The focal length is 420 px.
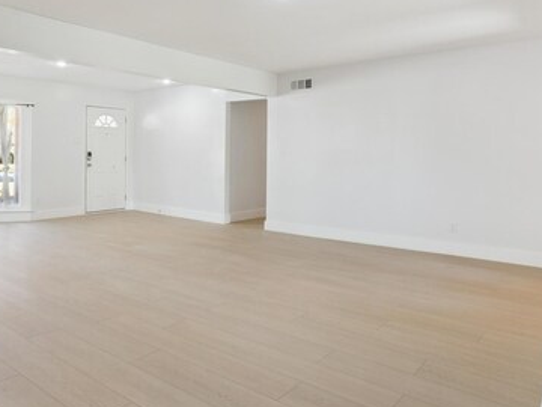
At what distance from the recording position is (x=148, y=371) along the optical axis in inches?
102

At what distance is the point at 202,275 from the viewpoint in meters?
4.60

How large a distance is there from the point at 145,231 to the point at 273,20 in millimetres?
4200

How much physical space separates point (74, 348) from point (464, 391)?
235 centimetres

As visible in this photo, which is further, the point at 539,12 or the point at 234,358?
the point at 539,12

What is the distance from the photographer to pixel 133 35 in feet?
14.5

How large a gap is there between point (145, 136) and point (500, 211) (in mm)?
6721

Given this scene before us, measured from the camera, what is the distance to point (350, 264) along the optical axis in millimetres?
5214

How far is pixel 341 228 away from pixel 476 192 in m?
1.88

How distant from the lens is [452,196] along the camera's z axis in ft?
18.6

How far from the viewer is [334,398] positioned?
8.00 feet

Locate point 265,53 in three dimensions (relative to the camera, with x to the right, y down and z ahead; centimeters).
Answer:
(-8, -199, 545)

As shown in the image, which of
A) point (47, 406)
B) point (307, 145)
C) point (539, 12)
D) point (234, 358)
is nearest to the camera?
point (47, 406)

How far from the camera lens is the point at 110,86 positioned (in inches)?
328

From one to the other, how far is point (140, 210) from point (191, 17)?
6.04 m

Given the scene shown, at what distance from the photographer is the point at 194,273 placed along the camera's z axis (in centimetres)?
464

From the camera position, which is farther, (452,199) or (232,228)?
(232,228)

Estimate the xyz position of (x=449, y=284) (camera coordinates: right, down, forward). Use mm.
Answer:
(1725, 763, 4564)

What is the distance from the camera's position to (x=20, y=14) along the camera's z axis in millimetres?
3509

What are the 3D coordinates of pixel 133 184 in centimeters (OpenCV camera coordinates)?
(-314, -44, 931)

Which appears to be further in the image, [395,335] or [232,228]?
[232,228]

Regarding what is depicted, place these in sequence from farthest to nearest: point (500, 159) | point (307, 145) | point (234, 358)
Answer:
point (307, 145) → point (500, 159) → point (234, 358)

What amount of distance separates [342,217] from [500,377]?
3892 millimetres
